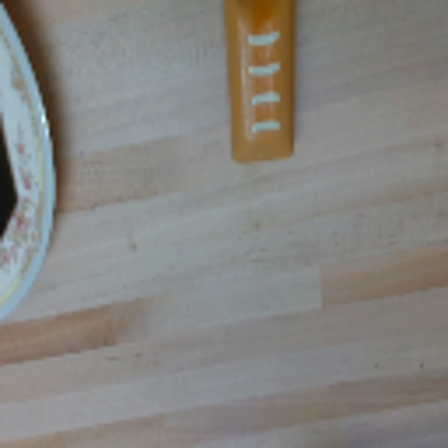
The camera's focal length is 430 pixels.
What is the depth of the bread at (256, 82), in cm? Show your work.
Physical size ≈ 4.5 cm
Endpoints: (229, 82), (292, 82)
Size in pixels = 292 − 229 = 63 px
Depth = focal length × physical size / size in pixels = 430 × 4.5 / 63 = 30.7 cm
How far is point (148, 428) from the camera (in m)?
0.455
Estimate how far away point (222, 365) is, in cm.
42.6
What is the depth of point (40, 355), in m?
0.419
